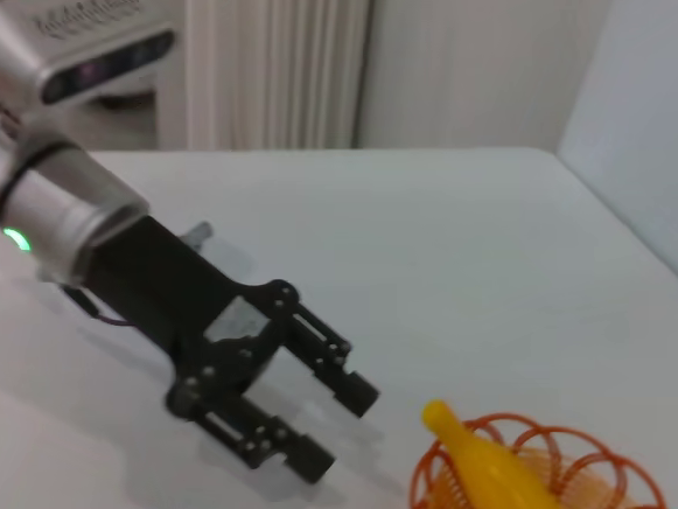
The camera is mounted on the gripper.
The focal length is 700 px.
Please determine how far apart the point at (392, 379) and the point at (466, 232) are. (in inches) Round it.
7 inches
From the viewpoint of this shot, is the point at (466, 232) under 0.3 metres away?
no
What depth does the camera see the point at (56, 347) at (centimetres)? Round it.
43 centimetres
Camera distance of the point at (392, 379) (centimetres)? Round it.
43 centimetres
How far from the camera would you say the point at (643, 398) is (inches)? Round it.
17 inches
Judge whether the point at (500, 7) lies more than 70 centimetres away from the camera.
yes
